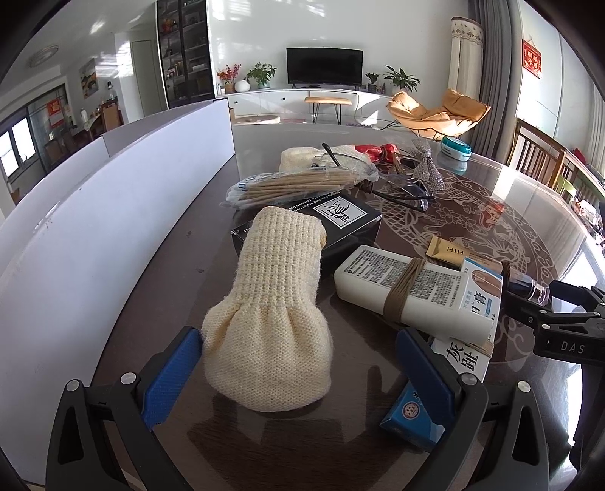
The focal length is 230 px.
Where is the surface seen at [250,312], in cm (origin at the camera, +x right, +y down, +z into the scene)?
(-1.9, 2.1, 9.5)

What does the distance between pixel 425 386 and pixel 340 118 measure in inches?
109.11

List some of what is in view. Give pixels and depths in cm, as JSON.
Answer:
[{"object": "table", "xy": [159, 302], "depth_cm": 15.0}, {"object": "black box", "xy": [340, 226], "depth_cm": 15.5}, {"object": "knit sock", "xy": [270, 313], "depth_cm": 9.4}]

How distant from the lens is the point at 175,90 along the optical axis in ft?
7.486

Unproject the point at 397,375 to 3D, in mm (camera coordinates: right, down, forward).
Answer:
(57, 64, 112)

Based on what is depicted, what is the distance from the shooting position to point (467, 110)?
129.7 centimetres

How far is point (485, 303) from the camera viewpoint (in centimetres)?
11.3

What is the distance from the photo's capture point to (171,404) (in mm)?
67

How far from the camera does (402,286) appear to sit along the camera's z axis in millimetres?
122

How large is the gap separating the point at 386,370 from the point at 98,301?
0.632 ft

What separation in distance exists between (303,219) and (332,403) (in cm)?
9.8

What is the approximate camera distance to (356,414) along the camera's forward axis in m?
0.100

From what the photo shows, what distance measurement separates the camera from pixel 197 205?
0.236 metres

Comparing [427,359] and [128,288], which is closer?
[427,359]

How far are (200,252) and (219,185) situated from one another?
119 millimetres

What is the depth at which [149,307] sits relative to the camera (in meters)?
0.147

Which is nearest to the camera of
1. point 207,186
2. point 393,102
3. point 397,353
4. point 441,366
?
point 441,366

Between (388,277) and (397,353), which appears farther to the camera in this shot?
(388,277)
